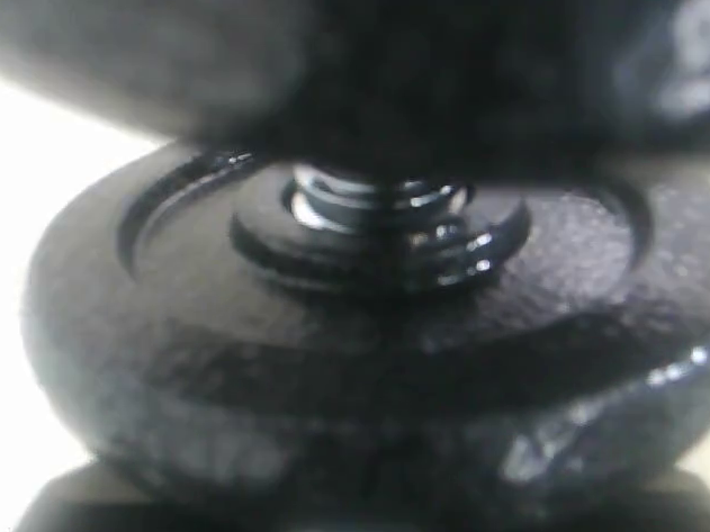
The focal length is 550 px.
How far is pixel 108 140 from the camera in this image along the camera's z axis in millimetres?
253

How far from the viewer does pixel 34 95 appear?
256mm

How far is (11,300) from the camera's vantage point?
0.269m

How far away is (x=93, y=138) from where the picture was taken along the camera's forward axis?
25.5 centimetres

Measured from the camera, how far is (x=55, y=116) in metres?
0.259

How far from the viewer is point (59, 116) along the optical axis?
0.258 meters

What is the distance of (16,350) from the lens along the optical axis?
268 millimetres

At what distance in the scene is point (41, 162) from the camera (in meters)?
0.261
